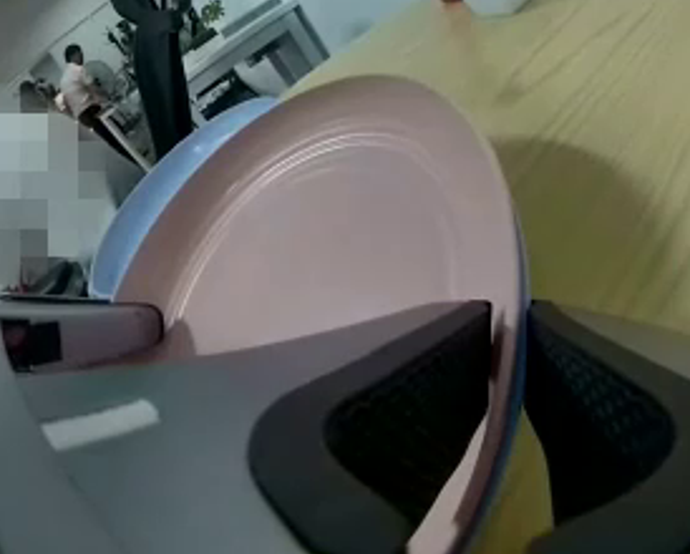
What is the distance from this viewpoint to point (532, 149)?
0.19 metres

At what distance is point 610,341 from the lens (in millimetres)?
79

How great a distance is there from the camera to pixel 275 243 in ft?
0.73

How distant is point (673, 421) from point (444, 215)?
110 millimetres

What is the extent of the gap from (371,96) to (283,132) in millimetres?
69

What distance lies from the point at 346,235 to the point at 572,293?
0.10 metres

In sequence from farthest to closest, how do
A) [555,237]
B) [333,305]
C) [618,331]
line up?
[333,305], [555,237], [618,331]

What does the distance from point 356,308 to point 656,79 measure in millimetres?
213

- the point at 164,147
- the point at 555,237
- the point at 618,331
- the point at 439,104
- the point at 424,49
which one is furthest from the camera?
the point at 164,147

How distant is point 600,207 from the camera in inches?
5.83

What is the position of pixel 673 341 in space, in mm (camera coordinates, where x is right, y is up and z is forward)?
(72, -22, 72)

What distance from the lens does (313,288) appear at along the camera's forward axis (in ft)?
0.65

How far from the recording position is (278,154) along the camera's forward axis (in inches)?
8.99

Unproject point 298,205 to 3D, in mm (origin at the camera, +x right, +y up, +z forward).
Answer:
(-26, 37, 217)

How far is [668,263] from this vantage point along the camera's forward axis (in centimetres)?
11.8

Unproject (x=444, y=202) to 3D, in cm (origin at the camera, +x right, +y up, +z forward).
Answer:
(3.8, 2.8, 14.7)

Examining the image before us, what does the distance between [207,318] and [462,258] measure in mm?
160

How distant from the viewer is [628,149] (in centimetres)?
14.8

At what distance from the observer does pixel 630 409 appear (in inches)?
2.53

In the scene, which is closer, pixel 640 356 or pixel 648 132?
pixel 640 356

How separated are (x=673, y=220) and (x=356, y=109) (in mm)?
159

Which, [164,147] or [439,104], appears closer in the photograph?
[439,104]

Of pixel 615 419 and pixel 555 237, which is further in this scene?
pixel 555 237
